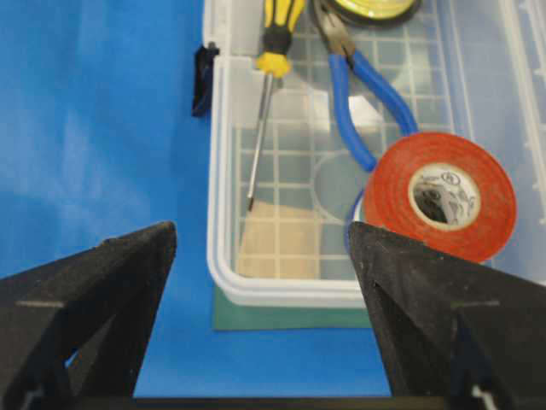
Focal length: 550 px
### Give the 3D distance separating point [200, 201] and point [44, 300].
26.6 centimeters

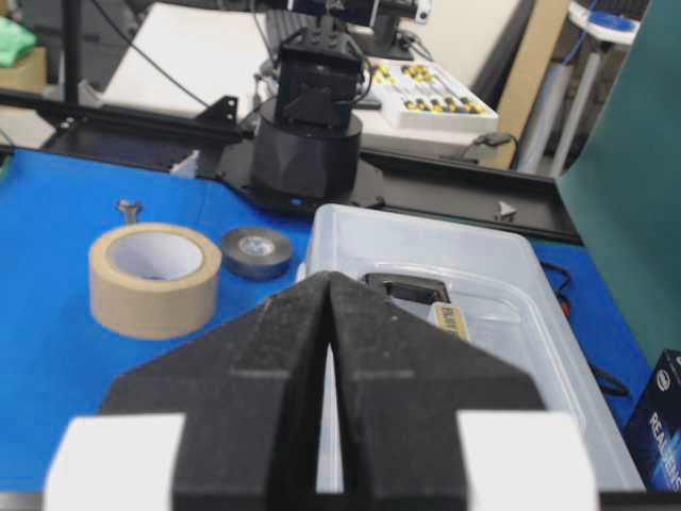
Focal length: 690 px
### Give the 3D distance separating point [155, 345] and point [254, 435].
48.9 centimeters

